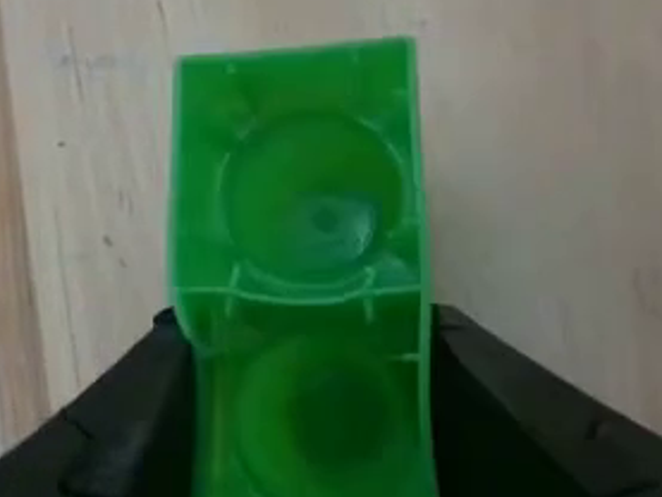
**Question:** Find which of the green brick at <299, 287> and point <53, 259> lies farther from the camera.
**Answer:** point <53, 259>

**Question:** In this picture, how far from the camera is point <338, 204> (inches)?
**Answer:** 4.0 in

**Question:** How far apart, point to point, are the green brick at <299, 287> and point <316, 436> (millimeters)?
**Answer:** 18 mm

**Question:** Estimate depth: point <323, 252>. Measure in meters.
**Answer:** 0.101 m

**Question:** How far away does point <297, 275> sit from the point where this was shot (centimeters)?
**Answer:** 9.9 cm

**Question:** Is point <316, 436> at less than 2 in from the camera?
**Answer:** no

